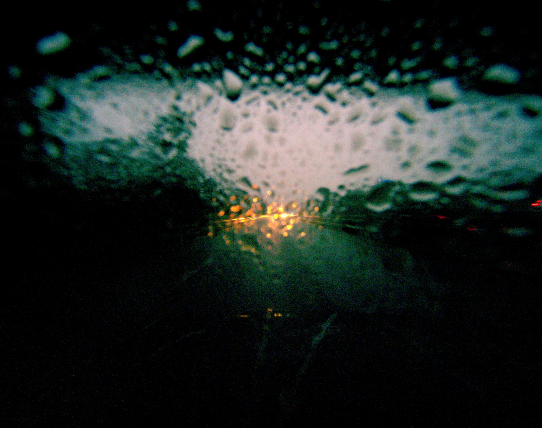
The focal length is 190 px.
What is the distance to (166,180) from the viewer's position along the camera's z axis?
24831mm

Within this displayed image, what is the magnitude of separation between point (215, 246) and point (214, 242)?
76.6 inches

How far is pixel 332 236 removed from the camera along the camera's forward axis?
44.3 feet

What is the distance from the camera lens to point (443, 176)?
6583cm

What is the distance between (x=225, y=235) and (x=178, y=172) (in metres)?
14.3

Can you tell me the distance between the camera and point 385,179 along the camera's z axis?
62333 millimetres

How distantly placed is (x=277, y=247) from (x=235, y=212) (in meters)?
54.8

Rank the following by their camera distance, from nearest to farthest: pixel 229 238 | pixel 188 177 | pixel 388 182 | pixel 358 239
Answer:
pixel 358 239
pixel 229 238
pixel 188 177
pixel 388 182

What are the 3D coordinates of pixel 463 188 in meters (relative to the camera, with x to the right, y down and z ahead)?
(66.97, -9.72, 66.45)

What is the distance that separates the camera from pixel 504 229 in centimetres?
514

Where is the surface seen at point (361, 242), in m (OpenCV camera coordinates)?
(4.86, 1.43, 10.37)

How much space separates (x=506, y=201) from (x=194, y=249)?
402 ft

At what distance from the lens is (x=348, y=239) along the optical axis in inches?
467

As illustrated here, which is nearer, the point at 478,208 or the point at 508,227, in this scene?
the point at 508,227

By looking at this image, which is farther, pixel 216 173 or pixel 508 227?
pixel 216 173

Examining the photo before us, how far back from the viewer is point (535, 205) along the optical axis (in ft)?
155

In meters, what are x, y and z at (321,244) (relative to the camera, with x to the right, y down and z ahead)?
(2.59, 1.49, 10.06)

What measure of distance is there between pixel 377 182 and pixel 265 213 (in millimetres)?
78488

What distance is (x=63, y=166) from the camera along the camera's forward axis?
43.9 m

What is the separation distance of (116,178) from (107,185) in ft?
88.5

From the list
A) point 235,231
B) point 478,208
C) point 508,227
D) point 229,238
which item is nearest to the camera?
point 508,227

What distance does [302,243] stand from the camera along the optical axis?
34.1ft
